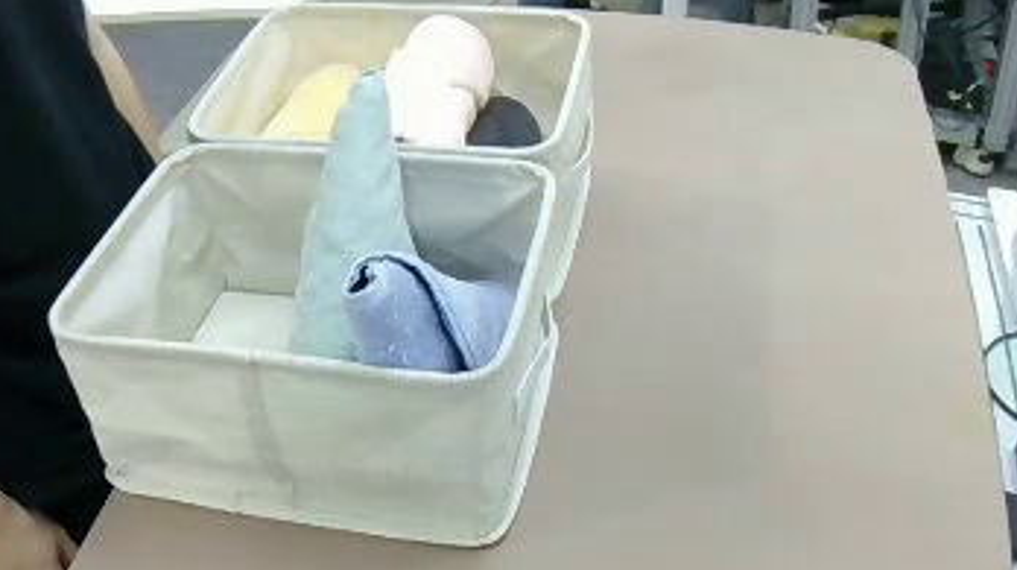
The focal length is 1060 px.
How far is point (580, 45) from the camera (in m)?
0.773
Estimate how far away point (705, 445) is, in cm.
68.2
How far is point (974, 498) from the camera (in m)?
0.627
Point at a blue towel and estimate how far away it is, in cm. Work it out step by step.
Pixel: (428, 320)
Edges: (423, 370), (432, 268)
Size in the image = √((432 − 423)² + (370 − 268)²) = 102 px
Physical size ≈ 5.7 cm
Distance = focal length × physical size ÷ size in the image = 1060 × 5.7 ÷ 102 = 59.2 cm
